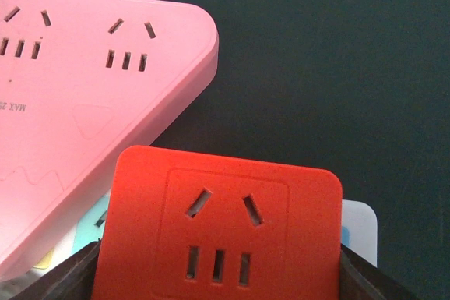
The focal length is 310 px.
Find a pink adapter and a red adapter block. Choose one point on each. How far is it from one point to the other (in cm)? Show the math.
Pink adapter: pixel (70, 77), depth ≈ 11.1 cm
Red adapter block: pixel (221, 245), depth ≈ 7.8 cm
Offset in the image plane ≈ 7.4 cm
Depth offset = 11.1 − 7.8 = 3.3 cm
Straight-line distance = √(offset in the image plane² + depth offset²) = √(7.4² + 3.3²) = 8.1 cm
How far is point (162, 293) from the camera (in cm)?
7.6
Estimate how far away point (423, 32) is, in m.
0.188
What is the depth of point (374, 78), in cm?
18.0
